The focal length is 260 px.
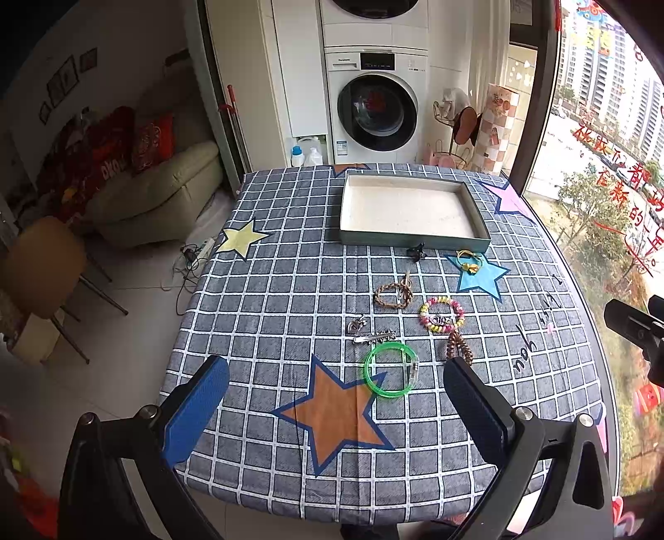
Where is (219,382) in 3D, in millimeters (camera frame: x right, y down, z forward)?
(-51, 44, 100)

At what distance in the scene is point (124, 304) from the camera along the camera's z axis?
112.1 centimetres

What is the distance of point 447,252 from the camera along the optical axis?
448 millimetres

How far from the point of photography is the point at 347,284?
0.419 meters

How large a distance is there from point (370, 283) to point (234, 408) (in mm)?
285

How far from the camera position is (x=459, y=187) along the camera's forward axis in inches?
21.45

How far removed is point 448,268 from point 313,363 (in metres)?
0.280

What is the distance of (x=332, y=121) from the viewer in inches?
54.28

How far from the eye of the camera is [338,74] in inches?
43.69

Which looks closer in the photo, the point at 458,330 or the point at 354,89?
the point at 458,330

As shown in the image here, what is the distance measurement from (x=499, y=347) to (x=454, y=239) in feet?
0.675

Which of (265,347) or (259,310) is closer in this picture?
(265,347)

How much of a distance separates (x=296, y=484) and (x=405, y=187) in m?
0.622

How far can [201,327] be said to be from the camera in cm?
39.0

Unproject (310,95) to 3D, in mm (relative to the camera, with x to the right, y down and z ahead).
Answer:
(-149, -1141, 1244)

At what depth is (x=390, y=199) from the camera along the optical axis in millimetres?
546

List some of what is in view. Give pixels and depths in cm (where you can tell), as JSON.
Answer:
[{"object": "green bangle", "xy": [390, 369]}, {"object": "washer", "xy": [377, 111], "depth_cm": 121.4}, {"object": "sofa", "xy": [165, 187], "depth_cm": 95.0}, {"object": "table", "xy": [290, 290], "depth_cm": 42.0}, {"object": "dryer", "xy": [373, 16]}, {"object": "empty tray", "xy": [415, 240], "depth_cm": 44.1}]

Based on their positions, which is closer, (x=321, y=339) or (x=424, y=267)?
(x=321, y=339)
